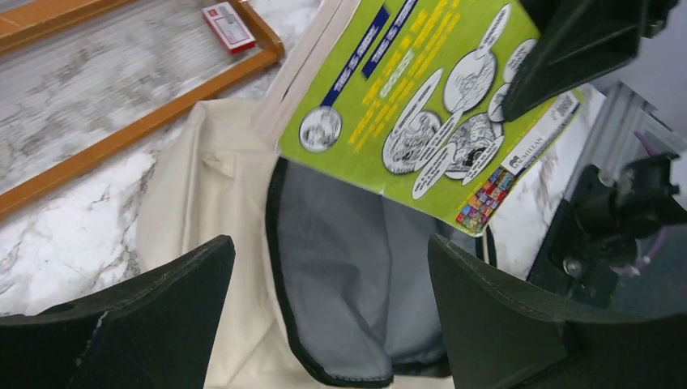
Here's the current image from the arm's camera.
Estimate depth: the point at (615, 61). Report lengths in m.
0.208

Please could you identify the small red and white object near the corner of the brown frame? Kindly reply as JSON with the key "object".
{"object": "small box"}

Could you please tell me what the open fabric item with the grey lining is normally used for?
Holding or carrying things

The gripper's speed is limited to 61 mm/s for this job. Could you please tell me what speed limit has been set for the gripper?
The gripper's speed limit is 61 mm/s.

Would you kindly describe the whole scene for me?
A green item with yellow and dark blue markings is held above an open cream fabric bag with a grey lining and black trim. The bag rests on a white marbled surface, with a brown frame and a small red and white box at the upper left. Dark gripper fingers show at the bottom edge, and more black mechanical equipment is on the right.

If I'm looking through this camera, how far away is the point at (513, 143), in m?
0.245

